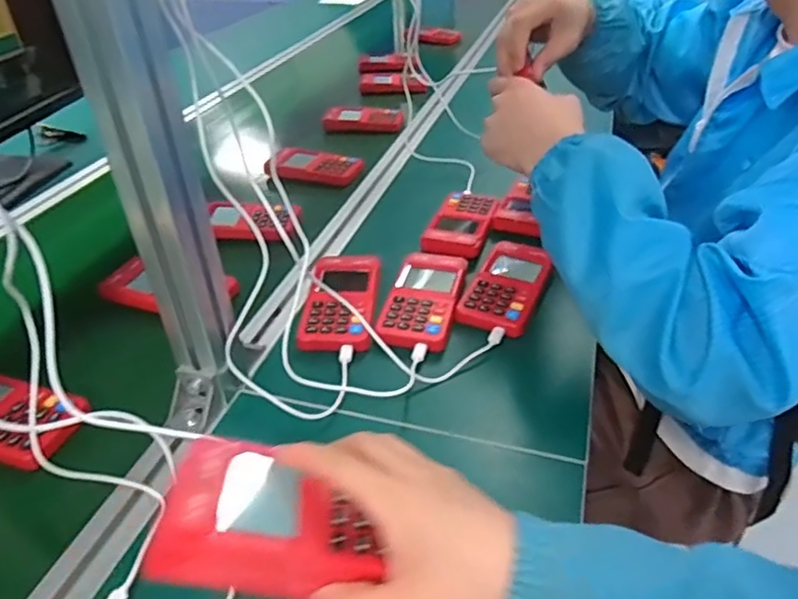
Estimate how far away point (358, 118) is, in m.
1.030
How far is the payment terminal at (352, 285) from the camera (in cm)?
60.1
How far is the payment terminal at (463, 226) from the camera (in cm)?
72.5
